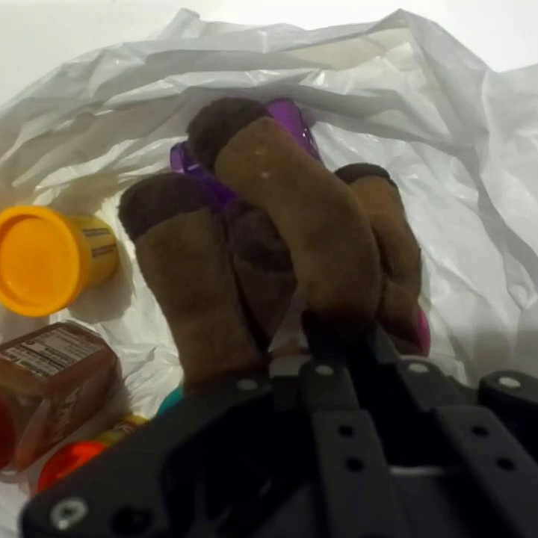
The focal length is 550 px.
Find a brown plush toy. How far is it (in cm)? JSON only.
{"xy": [332, 239], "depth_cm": 13.8}
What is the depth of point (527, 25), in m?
0.237
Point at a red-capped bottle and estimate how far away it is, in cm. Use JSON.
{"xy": [43, 366], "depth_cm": 24.6}
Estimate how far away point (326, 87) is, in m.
0.220
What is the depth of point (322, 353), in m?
0.137
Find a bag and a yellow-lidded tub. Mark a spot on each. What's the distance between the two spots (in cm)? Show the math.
Bag: pixel (515, 195), depth: about 19.4 cm
Yellow-lidded tub: pixel (33, 258), depth: about 25.1 cm
Difference in the image plane: about 19.3 cm
Depth difference = 25.1 - 19.4 = 5.7 cm
Total distance = sqrt(difference in the image plane^2 + depth difference^2) = sqrt(19.3^2 + 5.7^2) = 20.1 cm
